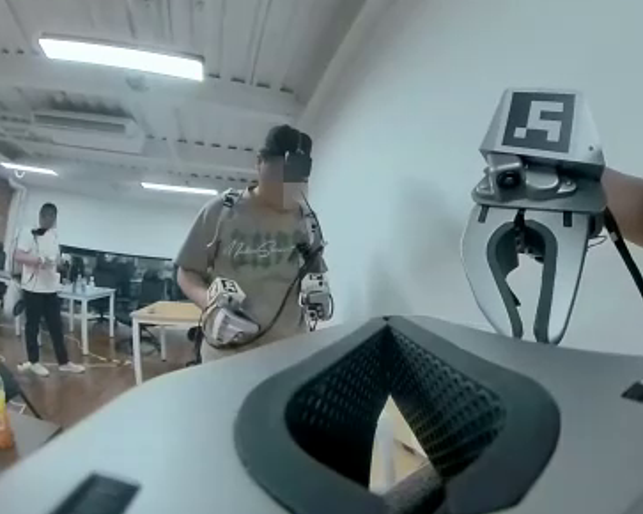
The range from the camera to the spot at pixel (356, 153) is 4.9 ft.
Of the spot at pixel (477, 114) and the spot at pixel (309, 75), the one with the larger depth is the spot at pixel (309, 75).
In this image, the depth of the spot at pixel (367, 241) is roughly 4.6 ft.
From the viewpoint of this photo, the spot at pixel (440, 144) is 2.8 ft away.
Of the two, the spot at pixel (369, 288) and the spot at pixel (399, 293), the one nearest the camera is the spot at pixel (399, 293).
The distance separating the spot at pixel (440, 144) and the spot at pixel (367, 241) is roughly 2.2 ft.
